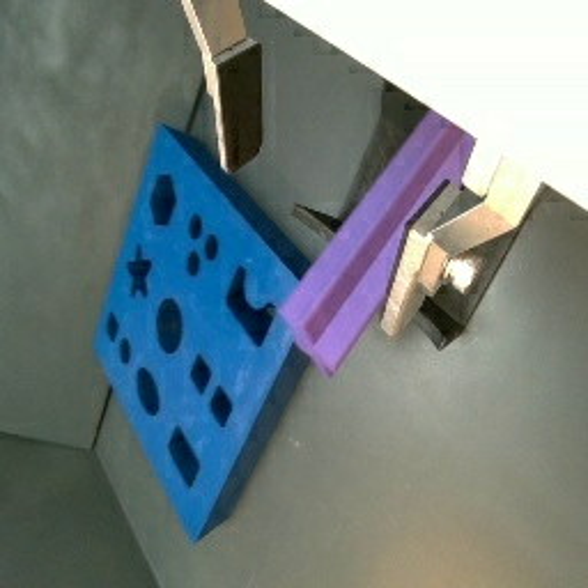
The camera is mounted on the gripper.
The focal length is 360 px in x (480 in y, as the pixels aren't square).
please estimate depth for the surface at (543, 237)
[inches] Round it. 9 in.
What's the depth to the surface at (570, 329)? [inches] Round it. I'd say 9 in.
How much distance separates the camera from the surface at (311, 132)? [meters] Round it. Somewhere near 0.33 m.
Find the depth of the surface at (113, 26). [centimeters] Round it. Looks like 36 cm.
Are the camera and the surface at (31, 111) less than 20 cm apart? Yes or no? No.
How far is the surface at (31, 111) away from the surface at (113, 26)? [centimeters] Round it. My estimate is 11 cm.
